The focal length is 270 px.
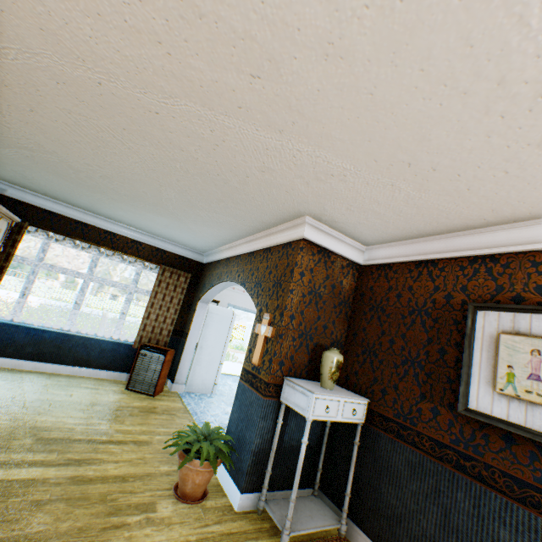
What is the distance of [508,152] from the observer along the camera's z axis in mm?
1630

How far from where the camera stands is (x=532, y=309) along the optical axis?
2.06 meters

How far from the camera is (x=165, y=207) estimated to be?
13.5 ft

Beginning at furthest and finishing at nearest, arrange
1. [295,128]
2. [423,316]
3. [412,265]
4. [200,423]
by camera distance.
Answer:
1. [200,423]
2. [412,265]
3. [423,316]
4. [295,128]

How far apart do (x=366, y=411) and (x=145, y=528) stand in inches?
91.9

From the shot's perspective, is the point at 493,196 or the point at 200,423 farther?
the point at 200,423

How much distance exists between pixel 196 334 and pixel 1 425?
136 inches

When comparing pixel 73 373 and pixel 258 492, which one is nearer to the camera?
pixel 258 492

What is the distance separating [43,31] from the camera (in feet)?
5.32

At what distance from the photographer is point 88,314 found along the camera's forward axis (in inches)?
691

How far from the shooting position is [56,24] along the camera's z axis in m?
1.56

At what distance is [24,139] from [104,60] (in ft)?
7.25

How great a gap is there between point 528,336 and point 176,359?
241 inches

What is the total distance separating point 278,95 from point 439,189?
143cm

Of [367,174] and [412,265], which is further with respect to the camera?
[412,265]

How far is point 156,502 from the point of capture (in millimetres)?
2590

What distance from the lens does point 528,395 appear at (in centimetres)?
192

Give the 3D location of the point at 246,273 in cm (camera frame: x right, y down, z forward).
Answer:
(-39, 5, 442)

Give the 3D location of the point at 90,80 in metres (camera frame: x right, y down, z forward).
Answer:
(-1.28, -1.35, 1.92)

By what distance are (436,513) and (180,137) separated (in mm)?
3794

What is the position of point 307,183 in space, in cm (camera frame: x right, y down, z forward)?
(34, -81, 251)

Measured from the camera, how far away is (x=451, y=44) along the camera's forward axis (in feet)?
3.84

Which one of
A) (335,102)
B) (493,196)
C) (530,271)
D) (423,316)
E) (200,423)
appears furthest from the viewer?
(200,423)
